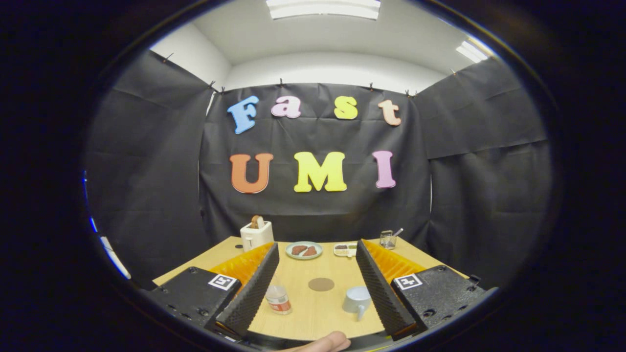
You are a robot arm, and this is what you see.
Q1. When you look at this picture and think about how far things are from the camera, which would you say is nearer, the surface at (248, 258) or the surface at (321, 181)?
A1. The surface at (248, 258)

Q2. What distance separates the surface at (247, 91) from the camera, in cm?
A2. 110cm

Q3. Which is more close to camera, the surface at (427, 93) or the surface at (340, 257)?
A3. The surface at (340, 257)

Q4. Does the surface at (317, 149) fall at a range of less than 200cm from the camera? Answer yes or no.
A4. Yes

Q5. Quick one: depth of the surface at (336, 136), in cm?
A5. 111cm

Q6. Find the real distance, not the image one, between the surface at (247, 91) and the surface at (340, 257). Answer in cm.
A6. 158cm

